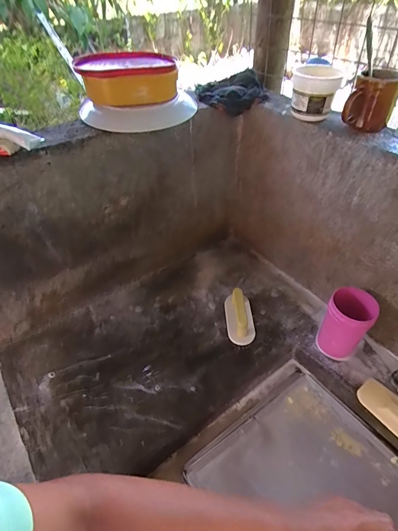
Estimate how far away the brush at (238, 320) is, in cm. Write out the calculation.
Edge pixels: (233, 289), (245, 346)
Real span across the line of sight: about 13.2 cm
Apparent span = sqrt((245 - 233)^2 + (346 - 289)^2) = 58 px
Focal length: about 330 px
Distance = focal length * real span / apparent span = 330 * 13.2 / 58 = 75.1 cm
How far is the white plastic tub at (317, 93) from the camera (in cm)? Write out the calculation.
Edge pixels: (316, 64), (316, 121)
Real span across the line of sight: about 11.1 cm
Apparent span = 121 - 64 = 57 px
Distance = focal length * real span / apparent span = 330 * 11.1 / 57 = 64.3 cm
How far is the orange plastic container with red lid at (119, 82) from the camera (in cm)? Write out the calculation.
Edge pixels: (74, 70), (177, 70)
Real span across the line of sight: about 20.6 cm
Apparent span = 177 - 74 = 103 px
Distance = focal length * real span / apparent span = 330 * 20.6 / 103 = 66.0 cm
